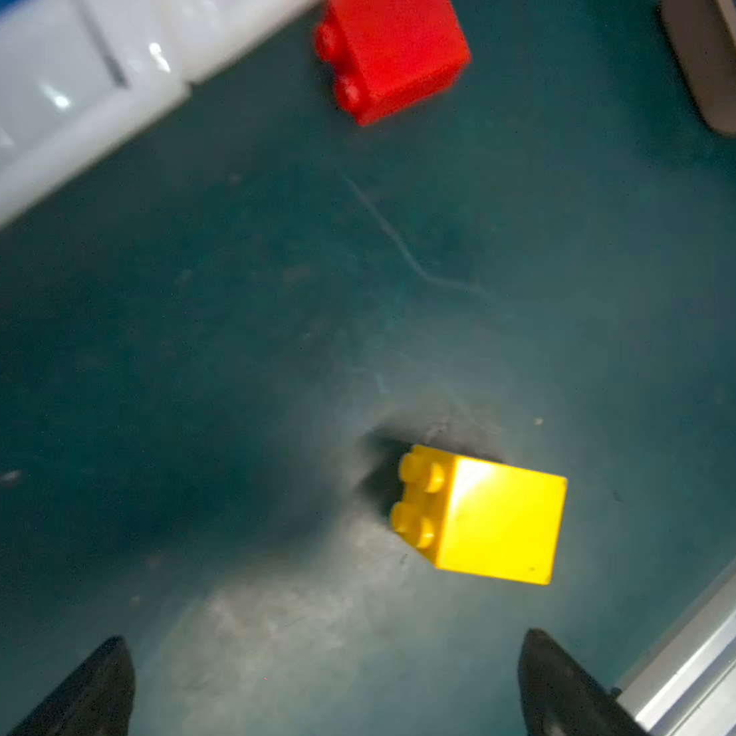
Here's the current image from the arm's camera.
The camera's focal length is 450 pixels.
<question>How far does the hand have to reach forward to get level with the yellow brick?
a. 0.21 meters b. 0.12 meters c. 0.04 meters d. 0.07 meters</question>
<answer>c</answer>
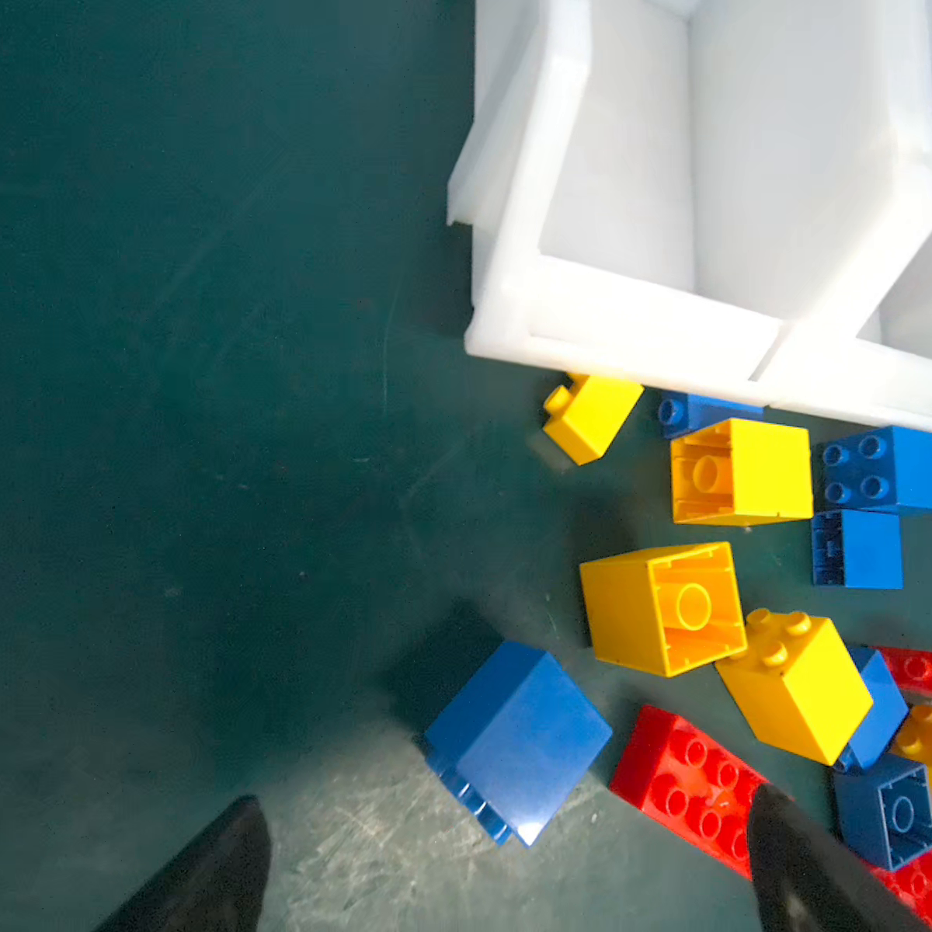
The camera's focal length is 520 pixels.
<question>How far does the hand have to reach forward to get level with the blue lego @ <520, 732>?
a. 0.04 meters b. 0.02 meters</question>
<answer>a</answer>
